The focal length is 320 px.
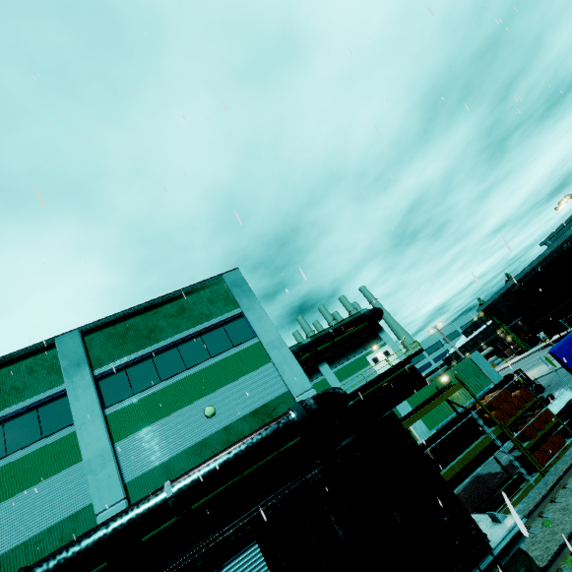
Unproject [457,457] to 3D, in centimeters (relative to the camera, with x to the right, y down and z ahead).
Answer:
(713, 719, 1308)

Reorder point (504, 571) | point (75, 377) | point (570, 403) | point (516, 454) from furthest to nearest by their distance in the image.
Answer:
1. point (570, 403)
2. point (516, 454)
3. point (75, 377)
4. point (504, 571)

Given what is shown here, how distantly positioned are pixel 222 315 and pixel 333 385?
18.5 metres

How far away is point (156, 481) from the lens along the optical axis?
447 inches

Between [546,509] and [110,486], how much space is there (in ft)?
48.1

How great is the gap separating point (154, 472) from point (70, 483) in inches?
111

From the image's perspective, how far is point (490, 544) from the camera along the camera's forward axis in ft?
23.9

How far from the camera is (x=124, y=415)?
12519 mm

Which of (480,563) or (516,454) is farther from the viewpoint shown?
(516,454)

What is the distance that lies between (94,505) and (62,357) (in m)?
6.03

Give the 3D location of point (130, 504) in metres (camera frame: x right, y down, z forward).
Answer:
(-5.47, 7.70, 10.88)

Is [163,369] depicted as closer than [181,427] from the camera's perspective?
No

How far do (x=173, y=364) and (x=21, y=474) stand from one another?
6.18 m

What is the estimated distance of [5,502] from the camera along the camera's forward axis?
10540 mm

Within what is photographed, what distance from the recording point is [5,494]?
10.7 metres

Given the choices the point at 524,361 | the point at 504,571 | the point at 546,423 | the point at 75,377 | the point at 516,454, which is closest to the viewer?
the point at 504,571

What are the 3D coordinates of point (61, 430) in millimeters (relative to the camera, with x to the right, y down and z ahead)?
(-8653, 5603, 11968)

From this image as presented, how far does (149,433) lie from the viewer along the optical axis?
12.2 meters

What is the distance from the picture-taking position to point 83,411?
1226cm

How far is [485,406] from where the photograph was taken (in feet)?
47.6

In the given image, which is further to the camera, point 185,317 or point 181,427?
point 185,317

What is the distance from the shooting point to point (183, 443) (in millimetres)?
12175

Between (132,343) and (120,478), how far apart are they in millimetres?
5459
